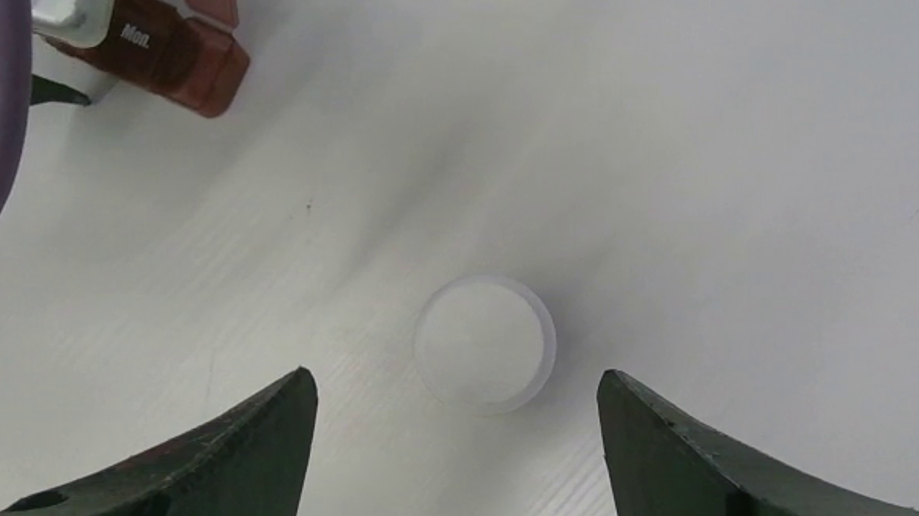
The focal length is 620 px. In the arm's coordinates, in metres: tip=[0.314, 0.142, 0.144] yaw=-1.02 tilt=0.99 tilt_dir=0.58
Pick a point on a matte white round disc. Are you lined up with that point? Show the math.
Matte white round disc: pixel (484, 343)
Spot straight below the gripper: (465, 383)
Gap right in the image ≈ 0.006 m
Gap up in the image ≈ 0.012 m
Image right, in the arm's axes = (cos(yaw), sin(yaw)) = (cos(-1.02), sin(-1.02)) = (0.523, -0.852)
Image up, in the arm's axes = (-sin(yaw), cos(yaw)) = (0.852, 0.523)
Move = gap right * image right + gap up * image up = 0.006 * (0.523, -0.852) + 0.012 * (0.852, 0.523) = (0.013, 0.001) m
New position = tip + move = (0.314, 0.142) + (0.013, 0.001) = (0.327, 0.143) m
Length of the move = sqrt(0.013^2 + 0.001^2) = 0.013 m
Lined up (within 0.02 m)? 0.013 < 0.02, so yes
